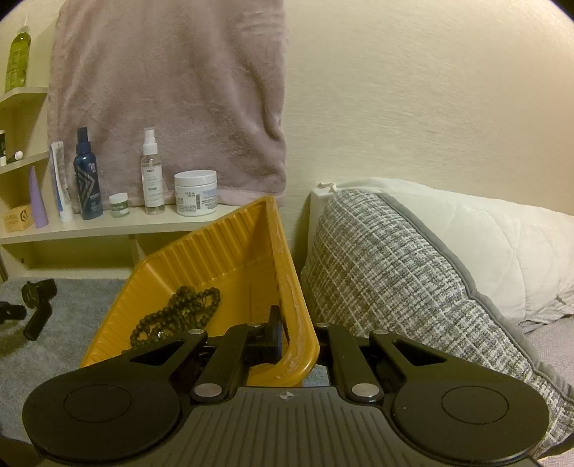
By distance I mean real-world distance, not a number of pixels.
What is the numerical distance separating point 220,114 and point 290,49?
17.3 cm

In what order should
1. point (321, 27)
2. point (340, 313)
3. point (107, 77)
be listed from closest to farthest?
point (340, 313) < point (107, 77) < point (321, 27)

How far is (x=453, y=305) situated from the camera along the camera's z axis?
0.181 m

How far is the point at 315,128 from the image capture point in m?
0.435

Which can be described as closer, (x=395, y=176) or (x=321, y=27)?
(x=321, y=27)

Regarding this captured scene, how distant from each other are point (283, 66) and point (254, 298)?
329 millimetres

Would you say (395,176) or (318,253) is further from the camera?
(395,176)

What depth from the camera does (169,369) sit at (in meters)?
0.062

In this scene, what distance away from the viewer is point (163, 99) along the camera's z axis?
0.329m

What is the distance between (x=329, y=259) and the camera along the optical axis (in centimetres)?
29.2

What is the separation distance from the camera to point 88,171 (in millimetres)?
321

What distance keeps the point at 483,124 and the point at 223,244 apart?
2.103ft

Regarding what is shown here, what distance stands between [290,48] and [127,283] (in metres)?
0.429

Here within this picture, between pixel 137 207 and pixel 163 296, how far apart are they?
0.187 m

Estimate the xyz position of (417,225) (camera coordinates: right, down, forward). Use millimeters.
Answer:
(134, -22, 254)

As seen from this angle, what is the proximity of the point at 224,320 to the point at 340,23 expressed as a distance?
0.506 meters

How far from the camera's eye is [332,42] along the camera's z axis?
0.366 metres

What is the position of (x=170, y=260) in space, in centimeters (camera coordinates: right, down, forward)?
(-14.1, 1.7, 30.4)

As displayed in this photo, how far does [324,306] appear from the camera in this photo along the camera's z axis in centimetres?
27.9

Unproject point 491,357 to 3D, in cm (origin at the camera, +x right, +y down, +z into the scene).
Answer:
(14.1, 7.6, 13.3)

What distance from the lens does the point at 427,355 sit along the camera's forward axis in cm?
6.9

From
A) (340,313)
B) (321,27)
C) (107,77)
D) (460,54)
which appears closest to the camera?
(340,313)

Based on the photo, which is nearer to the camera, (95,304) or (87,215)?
(95,304)
